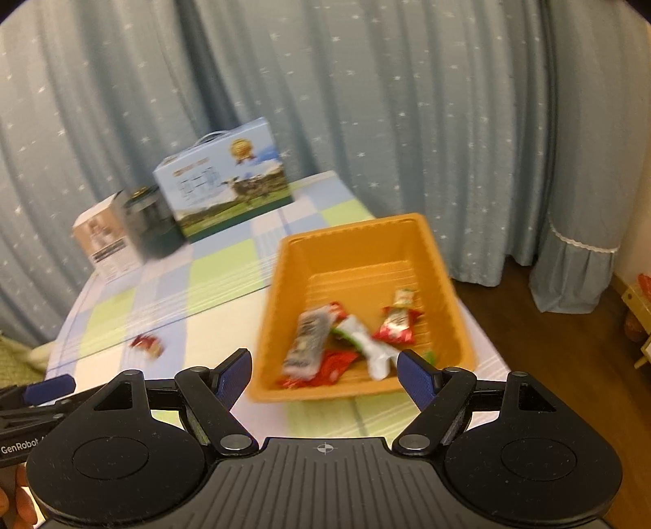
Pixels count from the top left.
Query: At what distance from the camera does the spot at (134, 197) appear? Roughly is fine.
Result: 23 inches, roughly.
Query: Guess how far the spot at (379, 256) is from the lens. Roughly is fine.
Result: Roughly 18 inches.
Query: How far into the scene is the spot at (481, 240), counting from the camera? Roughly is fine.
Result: 46 inches from the camera.
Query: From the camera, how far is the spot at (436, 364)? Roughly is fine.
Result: I'd say 12 inches.
